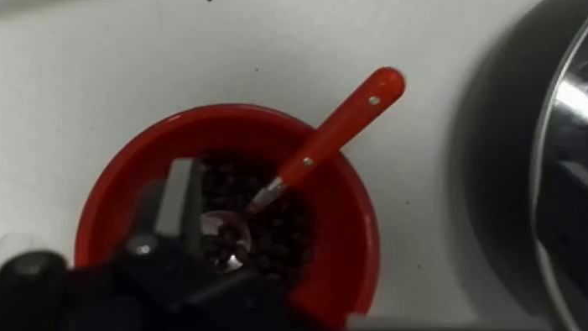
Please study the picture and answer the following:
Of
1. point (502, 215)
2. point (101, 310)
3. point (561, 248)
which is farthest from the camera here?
point (502, 215)

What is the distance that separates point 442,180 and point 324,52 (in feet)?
0.364

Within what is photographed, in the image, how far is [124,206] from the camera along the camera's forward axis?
34.1 cm

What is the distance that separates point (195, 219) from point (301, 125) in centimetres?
20.1

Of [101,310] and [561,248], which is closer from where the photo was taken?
[101,310]

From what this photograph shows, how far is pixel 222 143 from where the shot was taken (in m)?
0.353

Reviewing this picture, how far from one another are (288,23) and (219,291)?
296 mm

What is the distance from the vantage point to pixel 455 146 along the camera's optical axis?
0.399m

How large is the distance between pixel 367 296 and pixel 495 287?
0.360ft

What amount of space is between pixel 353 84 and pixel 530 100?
0.110 metres

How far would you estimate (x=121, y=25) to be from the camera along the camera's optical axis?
0.358 m

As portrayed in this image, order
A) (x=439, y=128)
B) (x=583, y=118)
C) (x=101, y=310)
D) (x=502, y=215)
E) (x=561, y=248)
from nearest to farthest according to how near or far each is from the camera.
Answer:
(x=101, y=310)
(x=561, y=248)
(x=583, y=118)
(x=502, y=215)
(x=439, y=128)

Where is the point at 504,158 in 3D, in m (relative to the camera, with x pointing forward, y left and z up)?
(0.338, -0.112, 0.004)

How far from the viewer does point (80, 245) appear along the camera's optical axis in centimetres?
31.6

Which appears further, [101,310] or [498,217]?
[498,217]

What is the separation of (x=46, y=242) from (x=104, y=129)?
7.7cm

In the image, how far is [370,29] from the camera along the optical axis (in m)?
0.382

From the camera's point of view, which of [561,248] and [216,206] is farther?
[216,206]

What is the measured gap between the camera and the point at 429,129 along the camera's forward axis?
395 millimetres

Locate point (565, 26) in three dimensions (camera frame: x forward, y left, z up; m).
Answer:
(0.310, -0.134, 0.069)

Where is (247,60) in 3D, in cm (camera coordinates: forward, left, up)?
(37.3, 2.8, 6.5)

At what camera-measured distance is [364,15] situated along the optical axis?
0.380 metres

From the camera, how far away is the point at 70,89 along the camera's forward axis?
35.9cm
